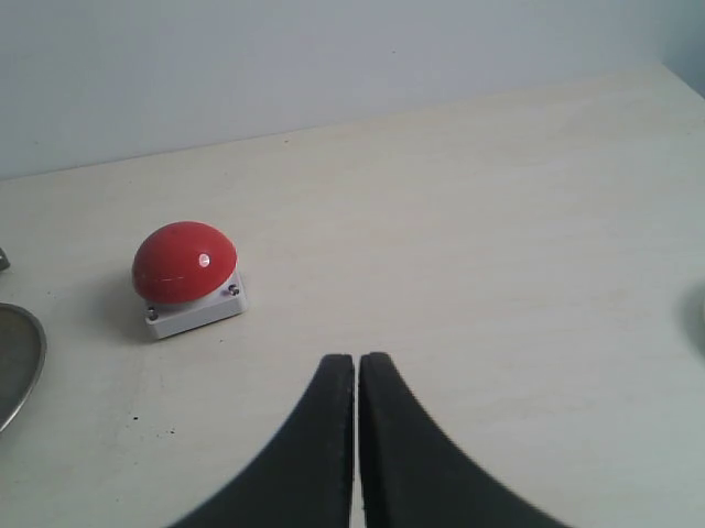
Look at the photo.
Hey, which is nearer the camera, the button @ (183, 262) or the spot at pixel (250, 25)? The nearer one is the button @ (183, 262).
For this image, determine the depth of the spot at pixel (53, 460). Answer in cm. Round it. 40 cm, roughly.
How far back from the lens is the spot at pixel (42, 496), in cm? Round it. Roughly 38 cm.
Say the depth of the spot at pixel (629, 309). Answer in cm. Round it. About 42 cm from the camera.
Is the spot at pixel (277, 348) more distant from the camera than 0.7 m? Nope
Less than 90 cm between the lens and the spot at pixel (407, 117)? Yep
